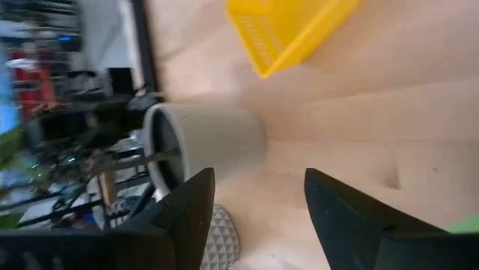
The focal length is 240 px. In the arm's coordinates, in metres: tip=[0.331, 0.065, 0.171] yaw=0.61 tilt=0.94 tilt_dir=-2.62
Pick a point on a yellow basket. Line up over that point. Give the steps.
Yellow basket: at (288, 28)
Going straight down, the gripper lands at: (417, 120)
Offset right in the image ≈ -0.152 m
Offset up in the image ≈ 0.088 m
Image right, in the arm's axes = (cos(yaw), sin(yaw)) = (cos(0.61), sin(0.61)) = (0.820, 0.573)
Image up, in the arm's axes = (-sin(yaw), cos(yaw)) = (-0.573, 0.820)
Move = offset right * image right + offset up * image up = -0.152 * (0.820, 0.573) + 0.088 * (-0.573, 0.820) = (-0.175, -0.015) m
Goal = tip + move = (0.331, 0.065) + (-0.175, -0.015) = (0.156, 0.050) m
Length of the move = sqrt((-0.175)^2 + (-0.015)^2) = 0.176 m
Lined up before moving (within 0.02 m)? 0.176 >= 0.02, so no
